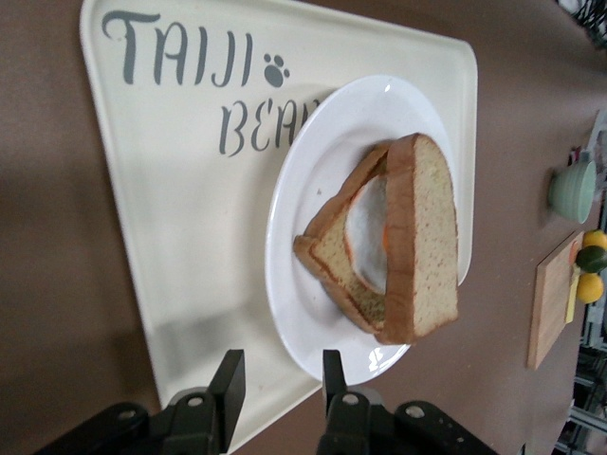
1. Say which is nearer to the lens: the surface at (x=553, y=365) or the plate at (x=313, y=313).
The plate at (x=313, y=313).
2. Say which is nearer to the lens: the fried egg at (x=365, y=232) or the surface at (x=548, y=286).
The fried egg at (x=365, y=232).
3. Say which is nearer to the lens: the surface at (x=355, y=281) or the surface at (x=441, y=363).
The surface at (x=355, y=281).
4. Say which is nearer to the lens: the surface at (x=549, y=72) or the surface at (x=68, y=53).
The surface at (x=68, y=53).
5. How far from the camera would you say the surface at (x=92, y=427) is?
Approximately 10.1 centimeters.
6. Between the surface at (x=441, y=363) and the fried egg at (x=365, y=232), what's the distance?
Approximately 29.3 centimeters.
